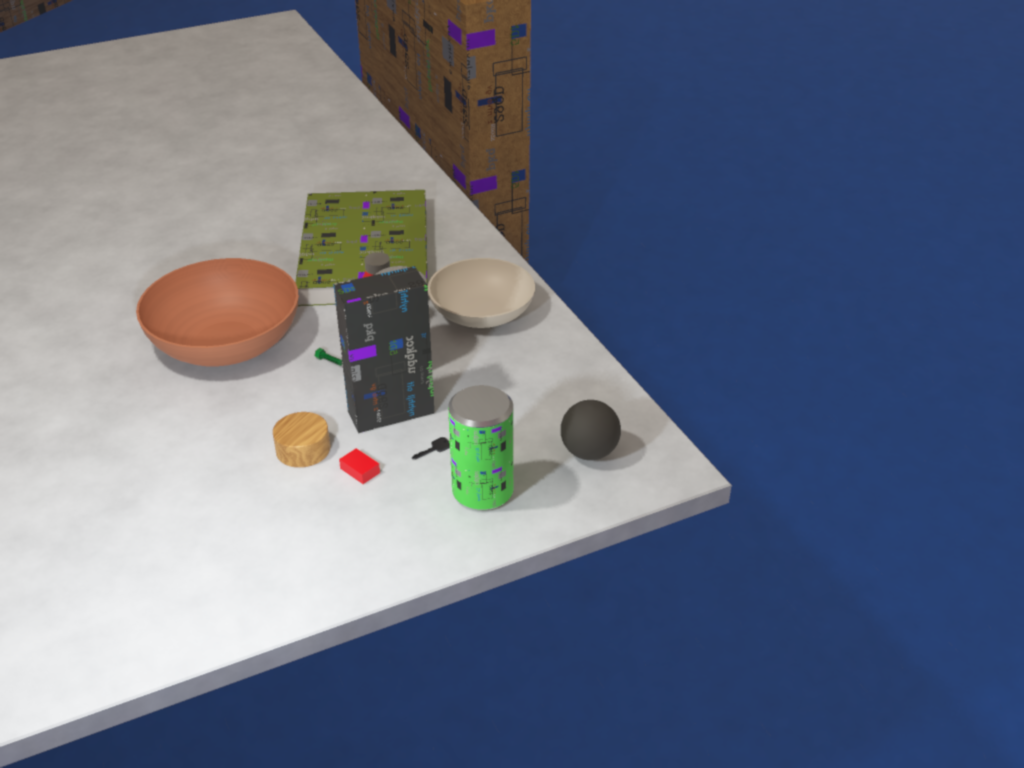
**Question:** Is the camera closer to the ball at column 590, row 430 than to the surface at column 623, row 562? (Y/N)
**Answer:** Y

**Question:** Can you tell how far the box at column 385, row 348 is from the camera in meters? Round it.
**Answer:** About 1.3 metres from the camera.

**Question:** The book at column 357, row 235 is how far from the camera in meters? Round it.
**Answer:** Maybe 1.6 metres.

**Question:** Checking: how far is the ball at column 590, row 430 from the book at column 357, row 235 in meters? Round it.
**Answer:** They're about 0.5 metres apart.

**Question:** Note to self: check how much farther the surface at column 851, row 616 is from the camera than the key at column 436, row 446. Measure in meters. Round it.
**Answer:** Around 1.0 metres deeper.

